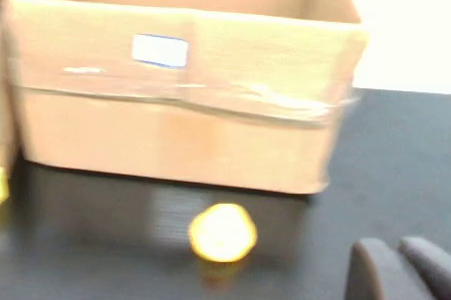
(1) How much distance separates the camera from the white label at x=162, y=51? A rough figure will do. Tell me briefly.
Solution: From the viewpoint of this photo, the white label at x=162, y=51 is 0.47 m away.
(2) Roughly how long would you say the white label at x=162, y=51 is? A rough figure will do. Tell me briefly.
Solution: At full length, the white label at x=162, y=51 measures close to 0.04 m.
